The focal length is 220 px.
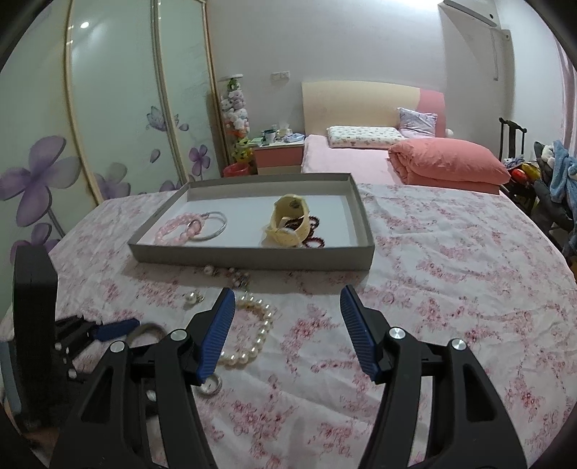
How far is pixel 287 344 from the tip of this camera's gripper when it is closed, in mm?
70

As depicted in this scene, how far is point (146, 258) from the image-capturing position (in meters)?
0.267

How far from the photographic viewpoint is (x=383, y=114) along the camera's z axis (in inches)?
68.96

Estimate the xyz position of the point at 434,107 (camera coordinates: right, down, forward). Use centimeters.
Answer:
(144.6, -126.2, 158.6)

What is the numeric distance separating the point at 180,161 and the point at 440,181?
1710mm

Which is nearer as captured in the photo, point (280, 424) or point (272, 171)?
point (280, 424)

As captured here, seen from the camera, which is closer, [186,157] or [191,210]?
[191,210]

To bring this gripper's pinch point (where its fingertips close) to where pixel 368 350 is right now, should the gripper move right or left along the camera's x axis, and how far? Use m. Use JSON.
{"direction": "right", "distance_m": 0.029}

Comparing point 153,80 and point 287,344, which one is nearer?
point 287,344

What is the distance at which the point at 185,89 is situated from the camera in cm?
138.0

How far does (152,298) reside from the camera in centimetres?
22.0

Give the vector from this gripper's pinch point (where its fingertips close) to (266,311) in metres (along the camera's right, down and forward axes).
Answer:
(-0.021, 0.034, 0.066)

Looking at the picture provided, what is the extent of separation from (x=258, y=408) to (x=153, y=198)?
20.06 inches

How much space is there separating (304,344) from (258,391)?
56 mm

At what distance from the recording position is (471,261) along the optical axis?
212 millimetres

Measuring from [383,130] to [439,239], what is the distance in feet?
6.068

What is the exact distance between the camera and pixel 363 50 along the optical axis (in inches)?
57.63

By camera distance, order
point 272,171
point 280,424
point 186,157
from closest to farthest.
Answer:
point 280,424 → point 186,157 → point 272,171

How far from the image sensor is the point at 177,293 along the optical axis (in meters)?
0.226

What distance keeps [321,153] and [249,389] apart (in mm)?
1609

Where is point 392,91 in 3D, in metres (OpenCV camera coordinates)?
(0.981, -1.347, 1.617)

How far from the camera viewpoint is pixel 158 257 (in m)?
0.259

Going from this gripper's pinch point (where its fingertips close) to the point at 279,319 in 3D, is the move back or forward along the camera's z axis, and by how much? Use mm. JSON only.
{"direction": "forward", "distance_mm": 64}

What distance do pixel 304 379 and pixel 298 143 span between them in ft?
6.197

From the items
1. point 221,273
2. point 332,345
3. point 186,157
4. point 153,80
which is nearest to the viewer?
point 332,345

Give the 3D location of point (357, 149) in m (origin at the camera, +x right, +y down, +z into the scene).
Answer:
(0.535, -0.657, 1.578)

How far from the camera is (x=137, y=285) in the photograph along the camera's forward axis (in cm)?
23.8
